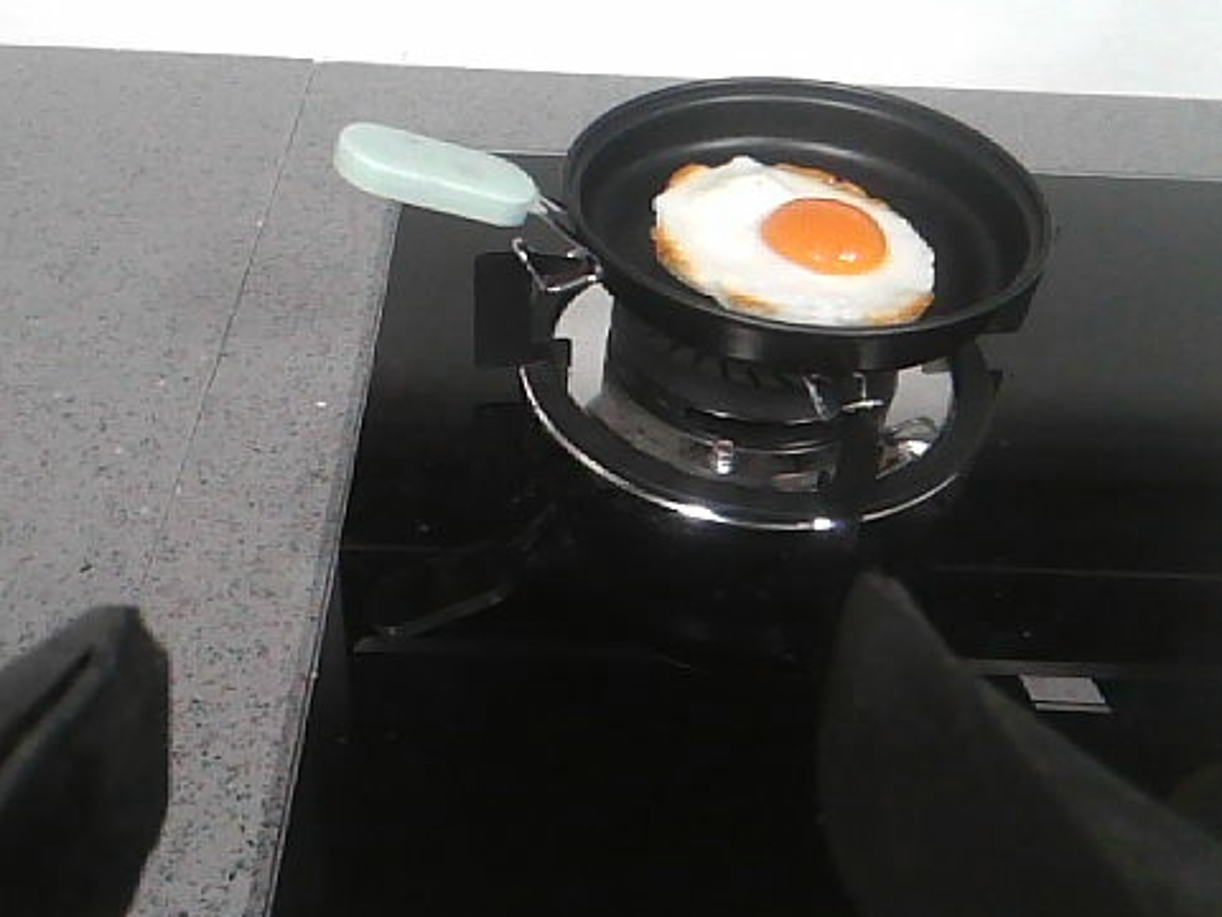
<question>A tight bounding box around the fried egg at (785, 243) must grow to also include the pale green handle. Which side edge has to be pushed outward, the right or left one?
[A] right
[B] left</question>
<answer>[B]</answer>
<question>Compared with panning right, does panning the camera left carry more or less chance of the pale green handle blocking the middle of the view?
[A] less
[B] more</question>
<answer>[B]</answer>
